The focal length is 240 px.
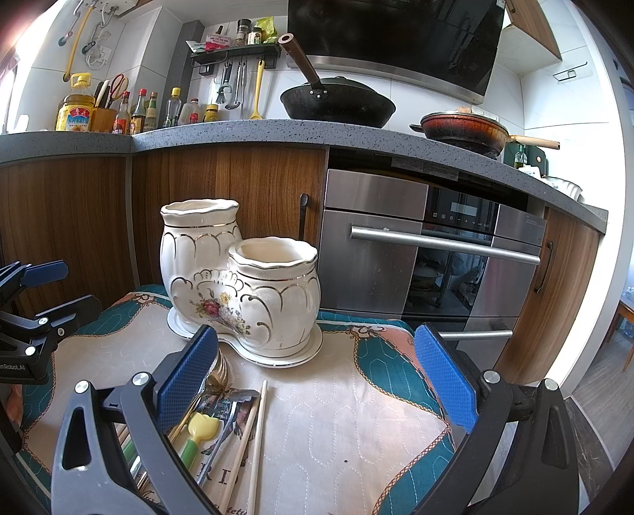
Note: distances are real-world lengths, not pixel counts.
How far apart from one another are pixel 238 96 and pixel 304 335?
1.032 meters

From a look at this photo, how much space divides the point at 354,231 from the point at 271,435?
0.343 meters

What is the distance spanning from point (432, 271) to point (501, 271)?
0.663 ft

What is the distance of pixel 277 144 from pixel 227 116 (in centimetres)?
70.5

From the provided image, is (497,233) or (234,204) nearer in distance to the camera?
(234,204)

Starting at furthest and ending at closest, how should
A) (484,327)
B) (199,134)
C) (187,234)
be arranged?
1. (484,327)
2. (199,134)
3. (187,234)

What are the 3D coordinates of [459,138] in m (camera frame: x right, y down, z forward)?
(0.444, -0.370, 0.579)

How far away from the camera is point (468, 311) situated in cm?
51.2

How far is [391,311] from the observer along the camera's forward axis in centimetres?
52.3

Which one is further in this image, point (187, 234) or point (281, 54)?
point (281, 54)

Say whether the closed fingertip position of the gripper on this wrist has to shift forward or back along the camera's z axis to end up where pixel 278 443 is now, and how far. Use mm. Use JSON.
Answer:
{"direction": "forward", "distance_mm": 19}

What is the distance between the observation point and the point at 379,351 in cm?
26.5

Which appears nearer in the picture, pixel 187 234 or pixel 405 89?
pixel 187 234

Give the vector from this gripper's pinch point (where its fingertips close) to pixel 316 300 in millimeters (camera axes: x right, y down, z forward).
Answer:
(1, 0, 94)

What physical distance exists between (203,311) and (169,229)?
0.088m

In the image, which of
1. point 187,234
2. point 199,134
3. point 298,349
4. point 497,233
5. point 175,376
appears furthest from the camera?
point 497,233

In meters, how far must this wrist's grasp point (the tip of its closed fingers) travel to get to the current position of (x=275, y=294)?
0.073

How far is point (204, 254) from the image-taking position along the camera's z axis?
0.206 metres

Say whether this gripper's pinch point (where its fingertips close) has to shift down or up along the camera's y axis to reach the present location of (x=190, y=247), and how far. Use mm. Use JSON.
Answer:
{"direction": "up", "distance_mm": 48}

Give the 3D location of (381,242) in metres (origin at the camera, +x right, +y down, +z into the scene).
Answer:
(0.134, -0.034, 0.469)

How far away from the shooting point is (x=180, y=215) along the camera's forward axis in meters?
0.192

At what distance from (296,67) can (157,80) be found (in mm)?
639

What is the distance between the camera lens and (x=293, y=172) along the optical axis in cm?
43.9

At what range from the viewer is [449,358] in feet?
0.245

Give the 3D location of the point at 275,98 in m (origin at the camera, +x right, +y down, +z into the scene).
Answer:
(-0.167, -0.696, 0.876)

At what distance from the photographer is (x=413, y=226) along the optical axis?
457mm

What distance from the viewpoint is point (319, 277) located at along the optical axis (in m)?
0.504
